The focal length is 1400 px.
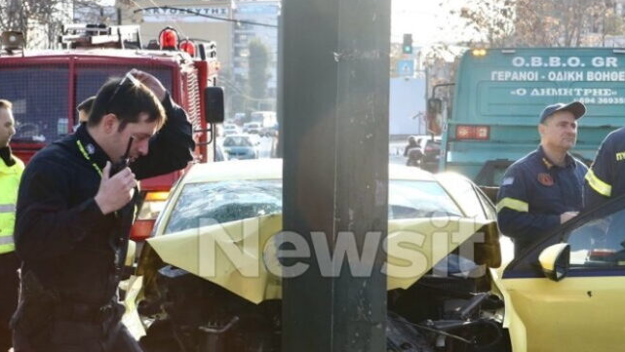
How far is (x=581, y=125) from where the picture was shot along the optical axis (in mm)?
15472

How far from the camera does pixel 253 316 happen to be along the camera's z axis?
603 centimetres

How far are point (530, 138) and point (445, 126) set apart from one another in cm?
126

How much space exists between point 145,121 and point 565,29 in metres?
43.6

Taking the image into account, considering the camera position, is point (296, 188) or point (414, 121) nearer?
point (296, 188)

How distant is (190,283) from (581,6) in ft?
136

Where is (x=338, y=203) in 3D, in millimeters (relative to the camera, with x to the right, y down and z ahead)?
(81, 84, 4322)

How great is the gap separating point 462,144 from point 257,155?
118 feet

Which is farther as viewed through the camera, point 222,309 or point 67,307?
point 222,309

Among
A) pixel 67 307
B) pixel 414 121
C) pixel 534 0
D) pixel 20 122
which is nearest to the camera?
pixel 67 307

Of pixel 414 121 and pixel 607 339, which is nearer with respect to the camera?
pixel 607 339

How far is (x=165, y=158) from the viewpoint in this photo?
500 centimetres

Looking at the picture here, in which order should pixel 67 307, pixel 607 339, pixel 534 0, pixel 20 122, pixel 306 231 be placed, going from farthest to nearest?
pixel 534 0 > pixel 20 122 > pixel 607 339 > pixel 306 231 > pixel 67 307

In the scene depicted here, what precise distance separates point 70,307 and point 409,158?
3409 cm

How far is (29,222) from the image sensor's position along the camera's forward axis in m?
4.41

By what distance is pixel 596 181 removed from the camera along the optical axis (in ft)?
25.4

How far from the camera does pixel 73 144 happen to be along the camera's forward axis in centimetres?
460

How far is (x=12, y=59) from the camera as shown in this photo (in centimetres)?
1303

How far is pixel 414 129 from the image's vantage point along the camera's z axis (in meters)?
61.8

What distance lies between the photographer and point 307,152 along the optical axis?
5.36 m

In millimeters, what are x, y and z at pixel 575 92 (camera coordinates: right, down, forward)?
(2927, -930, 15768)

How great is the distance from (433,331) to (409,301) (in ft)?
1.98

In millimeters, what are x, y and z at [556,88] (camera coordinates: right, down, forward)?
(2702, -971, 15715)
